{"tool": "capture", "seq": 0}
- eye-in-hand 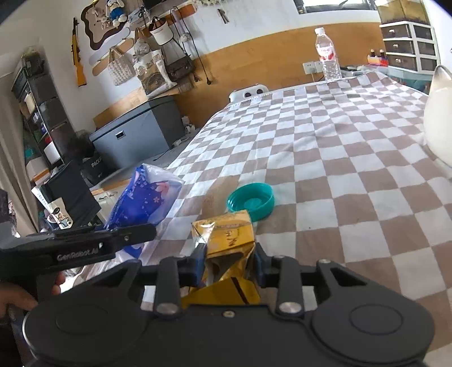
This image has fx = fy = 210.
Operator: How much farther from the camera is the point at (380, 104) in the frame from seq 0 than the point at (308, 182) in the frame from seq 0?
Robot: By about 12.6cm.
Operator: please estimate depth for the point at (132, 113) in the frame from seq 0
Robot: 124.7cm.
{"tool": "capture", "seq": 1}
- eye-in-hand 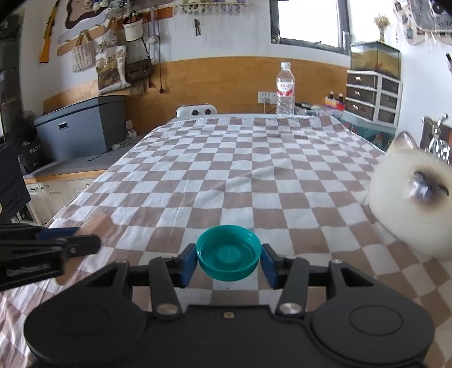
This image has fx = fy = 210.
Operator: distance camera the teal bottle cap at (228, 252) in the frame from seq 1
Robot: Somewhere near 13.7cm.
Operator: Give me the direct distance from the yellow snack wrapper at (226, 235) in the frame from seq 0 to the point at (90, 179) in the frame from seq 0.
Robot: About 172.6cm.
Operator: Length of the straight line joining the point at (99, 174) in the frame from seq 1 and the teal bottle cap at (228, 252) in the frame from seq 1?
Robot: Roughly 115.6cm in a straight line.
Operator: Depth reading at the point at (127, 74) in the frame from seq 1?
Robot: 115.6cm, roughly.
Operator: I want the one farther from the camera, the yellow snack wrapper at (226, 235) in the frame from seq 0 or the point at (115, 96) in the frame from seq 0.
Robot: The point at (115, 96) in the frame from seq 0 is further away.
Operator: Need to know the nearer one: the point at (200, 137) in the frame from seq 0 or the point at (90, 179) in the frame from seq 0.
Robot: The closer one is the point at (200, 137) in the frame from seq 0.
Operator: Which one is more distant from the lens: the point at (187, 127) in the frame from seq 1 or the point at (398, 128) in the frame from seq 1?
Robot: That's the point at (398, 128) in the frame from seq 1.
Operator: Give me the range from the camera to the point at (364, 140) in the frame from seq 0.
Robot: 25.2cm.
